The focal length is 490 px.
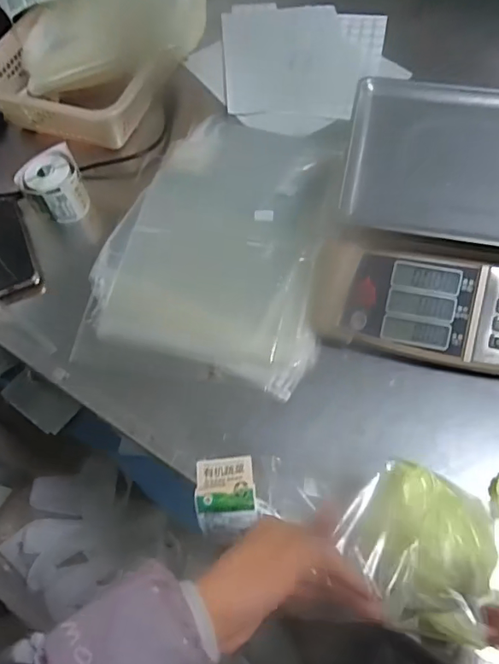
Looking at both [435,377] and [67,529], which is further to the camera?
[67,529]

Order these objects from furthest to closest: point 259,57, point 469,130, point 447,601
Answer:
point 259,57 → point 469,130 → point 447,601

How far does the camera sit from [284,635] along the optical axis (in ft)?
3.723

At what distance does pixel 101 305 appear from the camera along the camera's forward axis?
0.619 metres

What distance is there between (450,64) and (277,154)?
0.349 meters

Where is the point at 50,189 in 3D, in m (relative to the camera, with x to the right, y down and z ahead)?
(-0.268, -0.192, 0.657)

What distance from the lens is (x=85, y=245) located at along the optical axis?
734 millimetres

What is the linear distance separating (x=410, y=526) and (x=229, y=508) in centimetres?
17.0

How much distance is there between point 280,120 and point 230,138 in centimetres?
9.1

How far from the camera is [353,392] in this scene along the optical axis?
55.5cm

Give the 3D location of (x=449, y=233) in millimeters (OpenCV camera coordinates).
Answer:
(219, -108, 533)

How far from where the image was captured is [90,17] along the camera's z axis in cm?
78.5

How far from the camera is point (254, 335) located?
0.591 m

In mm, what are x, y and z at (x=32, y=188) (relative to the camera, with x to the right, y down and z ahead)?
(-296, -197, 665)

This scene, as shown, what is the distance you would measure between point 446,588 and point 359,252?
0.335 metres

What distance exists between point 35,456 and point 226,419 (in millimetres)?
962

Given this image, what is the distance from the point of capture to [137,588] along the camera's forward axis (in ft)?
0.914

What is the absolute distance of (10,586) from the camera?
4.027ft

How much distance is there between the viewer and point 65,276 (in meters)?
0.718

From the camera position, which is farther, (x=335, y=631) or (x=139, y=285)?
(x=335, y=631)

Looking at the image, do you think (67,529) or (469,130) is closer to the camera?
(469,130)

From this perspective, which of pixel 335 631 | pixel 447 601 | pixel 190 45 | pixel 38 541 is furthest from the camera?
pixel 38 541

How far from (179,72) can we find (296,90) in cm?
20.3
